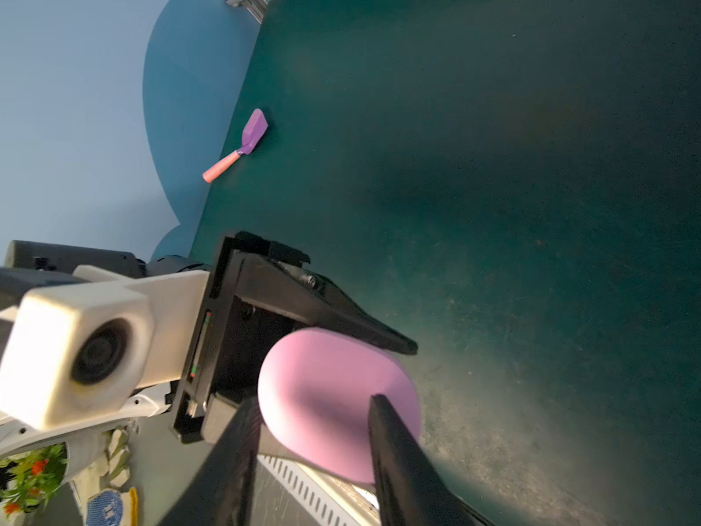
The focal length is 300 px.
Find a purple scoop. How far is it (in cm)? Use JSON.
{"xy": [248, 141], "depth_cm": 64.7}
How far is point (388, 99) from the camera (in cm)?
49.0
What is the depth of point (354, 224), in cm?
48.0
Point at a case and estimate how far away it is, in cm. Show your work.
Location: (322, 397)
Opposite edges: (312, 464), (367, 344)
Size in pixels = √((367 - 312)² + (464 - 344)²) = 132 px
True size ≈ 4.4 cm
Depth = focal length × true size / size in pixels = 300 × 4.4 / 132 = 10.0 cm
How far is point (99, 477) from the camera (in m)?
0.721
